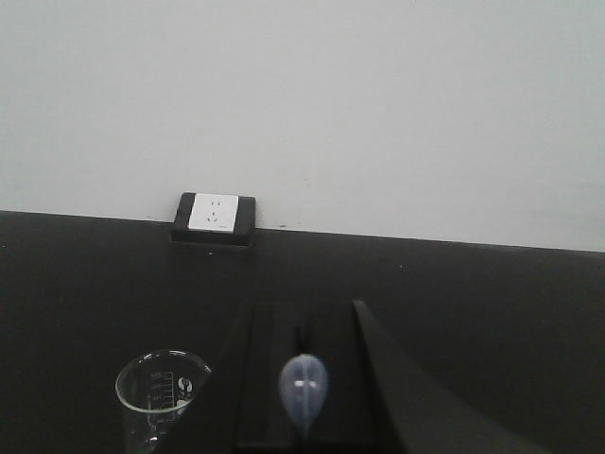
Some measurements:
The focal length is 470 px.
### Which of the surface at (164, 323) or the surface at (52, 78) is the shorter distance from the camera?
The surface at (164, 323).

### Let me know whether the surface at (257, 415) is farther from the camera than 10 centimetres.
No.

### Range to the surface at (373, 224) (centimetres)? Round it. Don't use digits.
Ninety-four centimetres.

### What depth does the camera see the surface at (181, 46) at (centimetres)? Round it. Don't use digits.
Eighty-two centimetres.

### is the surface at (90, 35) behind the surface at (212, 318) depth-wise
Yes.

### How long would a straight line from the surface at (164, 323) to the surface at (212, 318) be (centimetres)? Round it. Don't use digits.
Six centimetres.

